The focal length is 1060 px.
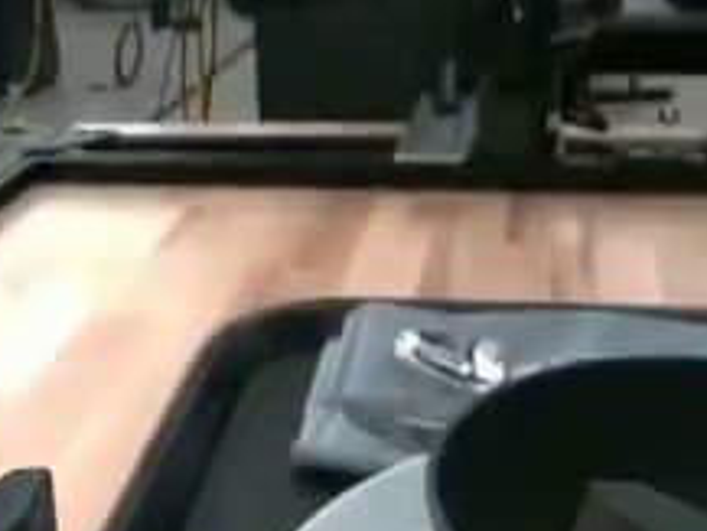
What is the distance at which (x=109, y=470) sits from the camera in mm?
424

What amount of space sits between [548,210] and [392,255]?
118mm

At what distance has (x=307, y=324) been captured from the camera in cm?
52.4

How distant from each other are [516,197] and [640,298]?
6.31 inches

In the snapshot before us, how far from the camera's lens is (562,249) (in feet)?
2.049

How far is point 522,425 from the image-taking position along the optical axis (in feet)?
1.095

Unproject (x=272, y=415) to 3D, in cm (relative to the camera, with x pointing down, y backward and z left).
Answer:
(6.6, -46.1, 3.7)

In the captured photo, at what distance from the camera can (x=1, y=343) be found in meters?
0.535

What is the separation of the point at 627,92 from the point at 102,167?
391 millimetres

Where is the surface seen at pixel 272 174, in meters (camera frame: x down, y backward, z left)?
(-0.065, -0.766, 0.061)

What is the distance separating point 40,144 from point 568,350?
1.633 ft

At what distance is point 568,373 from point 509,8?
40.5 centimetres

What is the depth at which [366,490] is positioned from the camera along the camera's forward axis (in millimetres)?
370

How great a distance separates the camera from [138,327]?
0.546 meters

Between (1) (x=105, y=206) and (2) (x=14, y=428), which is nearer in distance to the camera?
(2) (x=14, y=428)

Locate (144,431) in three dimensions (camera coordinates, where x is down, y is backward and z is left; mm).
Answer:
(73, -454, 92)

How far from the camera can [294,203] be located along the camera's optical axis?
71.4 centimetres

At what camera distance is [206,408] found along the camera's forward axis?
1.488 feet

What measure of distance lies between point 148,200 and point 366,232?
0.169m
